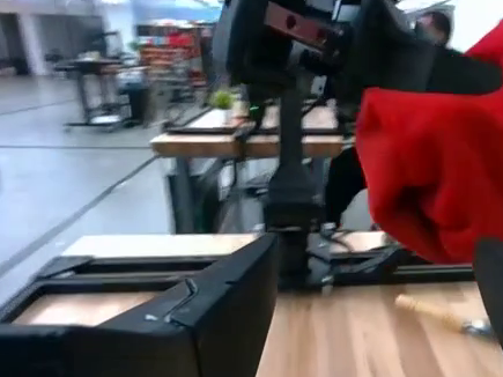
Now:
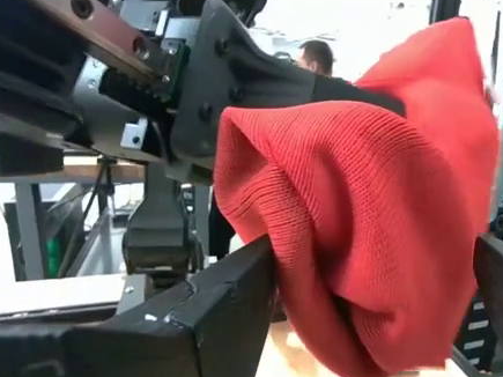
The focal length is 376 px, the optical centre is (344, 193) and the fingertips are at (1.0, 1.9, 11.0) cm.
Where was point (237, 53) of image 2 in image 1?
[384, 30]
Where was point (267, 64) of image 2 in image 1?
[403, 38]
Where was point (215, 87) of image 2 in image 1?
[367, 58]
